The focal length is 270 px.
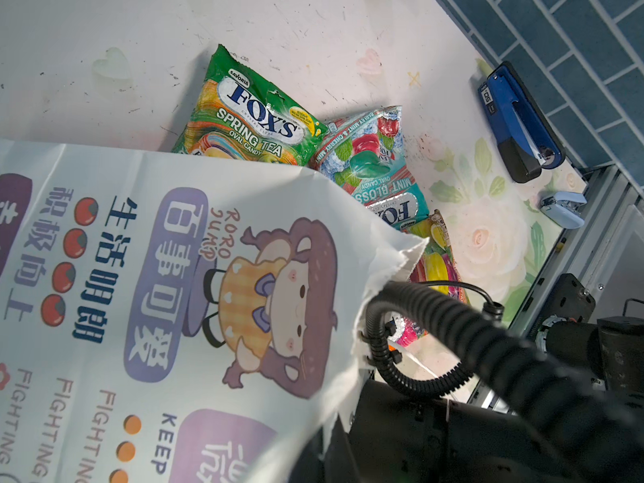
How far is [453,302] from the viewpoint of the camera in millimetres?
65

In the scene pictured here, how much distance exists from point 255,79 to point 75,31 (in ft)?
0.596

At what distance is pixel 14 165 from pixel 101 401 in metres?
0.129

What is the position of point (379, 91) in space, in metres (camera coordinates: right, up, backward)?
(0.077, 0.186, -0.379)

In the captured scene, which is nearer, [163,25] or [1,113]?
[1,113]

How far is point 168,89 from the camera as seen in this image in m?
0.303

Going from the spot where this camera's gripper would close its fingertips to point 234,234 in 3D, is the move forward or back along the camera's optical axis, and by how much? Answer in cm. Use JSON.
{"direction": "forward", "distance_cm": 4.1}

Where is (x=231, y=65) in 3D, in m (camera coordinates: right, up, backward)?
(-0.091, 0.164, -0.286)

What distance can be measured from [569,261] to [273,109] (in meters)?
0.472

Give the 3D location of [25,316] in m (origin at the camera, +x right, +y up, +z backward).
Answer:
(-0.142, -0.033, -0.127)

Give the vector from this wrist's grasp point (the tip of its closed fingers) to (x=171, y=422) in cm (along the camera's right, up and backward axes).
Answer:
(-6.2, -1.3, -1.9)

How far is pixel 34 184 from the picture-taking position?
5.78 inches

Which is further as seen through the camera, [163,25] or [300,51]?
[300,51]

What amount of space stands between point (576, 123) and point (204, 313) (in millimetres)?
616

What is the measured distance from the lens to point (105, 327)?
0.409 ft

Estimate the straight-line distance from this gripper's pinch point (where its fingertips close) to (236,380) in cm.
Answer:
4.0

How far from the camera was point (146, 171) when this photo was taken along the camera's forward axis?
146 millimetres

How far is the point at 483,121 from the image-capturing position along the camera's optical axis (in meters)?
0.423

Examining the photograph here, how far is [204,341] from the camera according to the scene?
0.387 feet

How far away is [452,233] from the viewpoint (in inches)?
14.90

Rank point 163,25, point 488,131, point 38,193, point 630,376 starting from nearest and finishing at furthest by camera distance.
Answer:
point 38,193 < point 630,376 < point 163,25 < point 488,131

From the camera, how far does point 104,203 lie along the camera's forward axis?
5.61 inches

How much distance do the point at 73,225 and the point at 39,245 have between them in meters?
0.018

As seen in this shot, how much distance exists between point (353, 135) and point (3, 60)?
33.9 centimetres

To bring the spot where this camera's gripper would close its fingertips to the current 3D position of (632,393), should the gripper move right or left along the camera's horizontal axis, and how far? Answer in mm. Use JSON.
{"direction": "right", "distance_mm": 293}

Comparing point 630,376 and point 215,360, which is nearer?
point 215,360

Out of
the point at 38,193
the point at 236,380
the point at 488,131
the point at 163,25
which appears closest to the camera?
the point at 236,380
